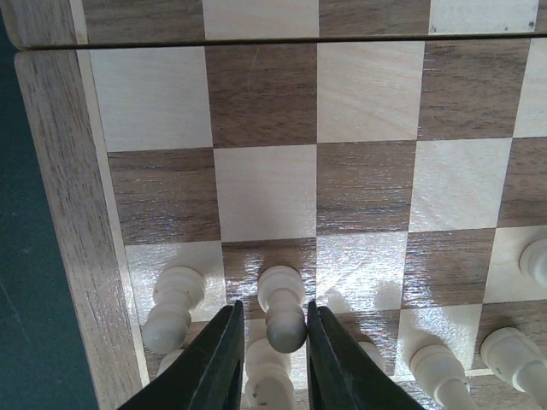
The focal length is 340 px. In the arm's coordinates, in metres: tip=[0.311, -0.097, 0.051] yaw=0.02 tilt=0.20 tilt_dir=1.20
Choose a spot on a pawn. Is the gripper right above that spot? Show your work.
Pawn: pixel (279, 284)
Going straight down, the gripper lands at: (276, 322)
Error right in the image ≈ 0.002 m
Error up in the image ≈ 0.006 m
Image right, in the arm's axes = (cos(yaw), sin(yaw)) = (cos(0.02), sin(0.02)) = (1.000, 0.020)
Image up, in the arm's axes = (-sin(yaw), cos(yaw)) = (-0.020, 1.000)
Move = error right * image right + error up * image up = 0.002 * (1.000, 0.020) + 0.006 * (-0.020, 1.000) = (0.002, 0.006) m
New position = tip + move = (0.311, -0.097) + (0.002, 0.006) = (0.313, -0.091) m
Length of the move = sqrt(0.002^2 + 0.006^2) = 0.006 m
Lined up (within 0.02 m)? 0.006 < 0.02, so yes
